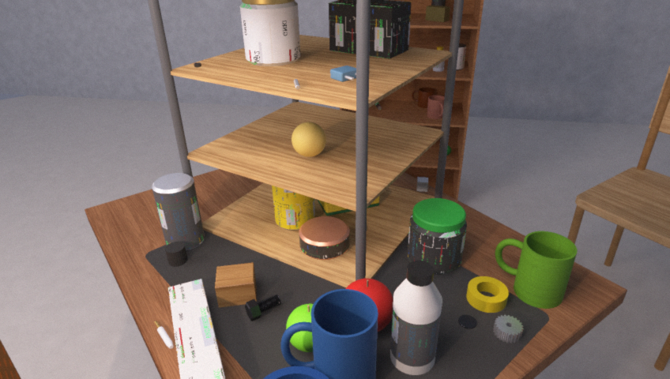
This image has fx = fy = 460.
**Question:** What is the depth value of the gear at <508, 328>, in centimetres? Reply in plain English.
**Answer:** Its depth is about 60.4 cm.

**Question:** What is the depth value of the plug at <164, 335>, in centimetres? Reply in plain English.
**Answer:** Its depth is about 61.5 cm.

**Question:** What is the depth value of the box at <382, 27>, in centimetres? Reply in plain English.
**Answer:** Its depth is about 72.7 cm.

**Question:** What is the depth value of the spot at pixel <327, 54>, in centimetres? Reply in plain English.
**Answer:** Its depth is about 77.6 cm.

